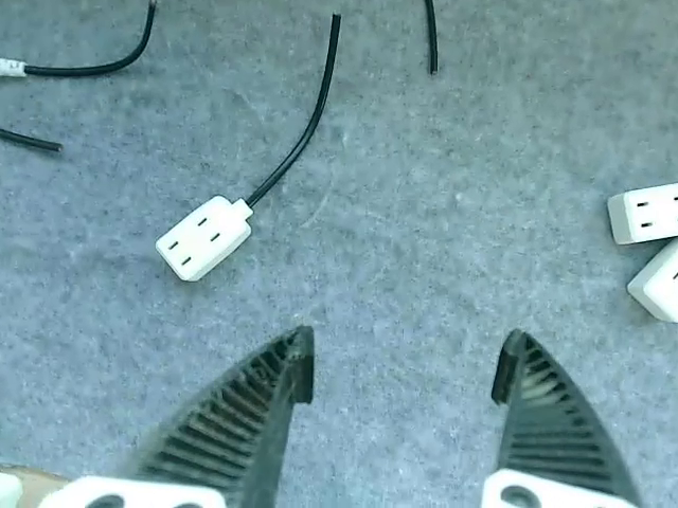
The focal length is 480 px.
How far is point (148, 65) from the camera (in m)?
0.305
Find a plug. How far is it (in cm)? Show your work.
Pixel: (215, 228)
Edges: (170, 266), (246, 204)
Span in the image = √((246 − 170)² + (266 − 204)²) = 98 px
True span ≈ 5.7 cm
Depth = focal length × true span / span in the image = 480 × 5.7 / 98 = 27.9 cm
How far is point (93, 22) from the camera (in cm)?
30.8
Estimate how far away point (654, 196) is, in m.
0.275
